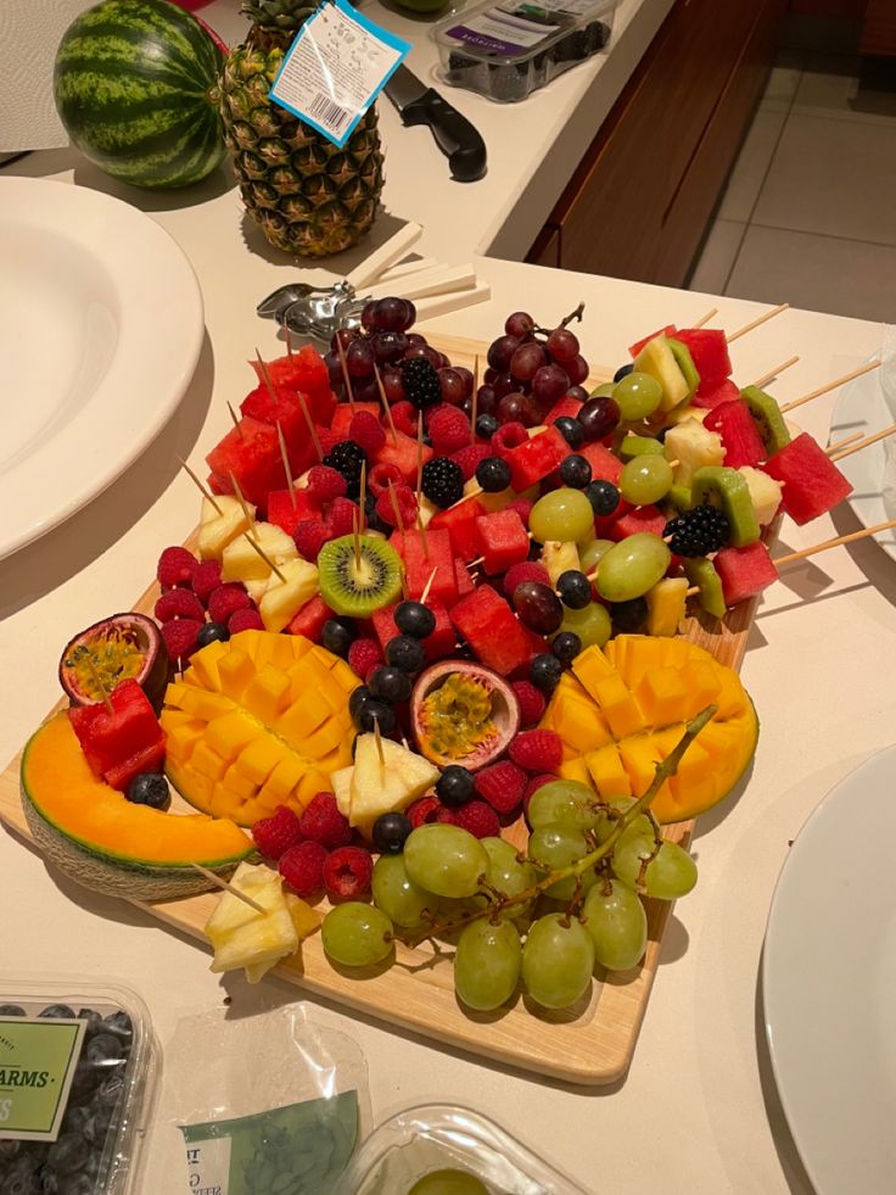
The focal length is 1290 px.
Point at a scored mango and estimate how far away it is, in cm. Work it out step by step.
Position in the image: (650, 722)
Opposite edges: (555, 693), (752, 752)
Span in the image = √((752 − 555)² + (752 − 693)²) = 206 px
Actual span ≈ 10.9 cm
Depth = focal length × actual span / span in the image = 1290 × 10.9 / 206 = 68.3 cm
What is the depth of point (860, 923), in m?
0.637
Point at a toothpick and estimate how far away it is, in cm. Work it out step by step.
Position in the image: (832, 385)
Opposite edges: (782, 411), (880, 362)
Span in the image = √((880 − 782)² + (411 − 362)²) = 110 px
Actual span ≈ 7.2 cm
Depth = focal length × actual span / span in the image = 1290 × 7.2 / 110 = 84.4 cm
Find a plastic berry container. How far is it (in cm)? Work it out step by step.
Position in the image: (447, 1150)
Opposite edges: (357, 1152), (583, 1189)
Span in the image = √((583 − 357)² + (1189 − 1152)²) = 229 px
Actual span ≈ 10.6 cm
Depth = focal length × actual span / span in the image = 1290 × 10.6 / 229 = 59.7 cm
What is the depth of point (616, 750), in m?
0.688
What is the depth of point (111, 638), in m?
0.753
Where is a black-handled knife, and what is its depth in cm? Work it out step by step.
Position in the image: (440, 124)
Opposite edges: (393, 74), (483, 173)
Span in the image = √((483 − 393)² + (173 − 74)²) = 134 px
Actual span ≈ 11.5 cm
Depth = focal length × actual span / span in the image = 1290 × 11.5 / 134 = 110.7 cm
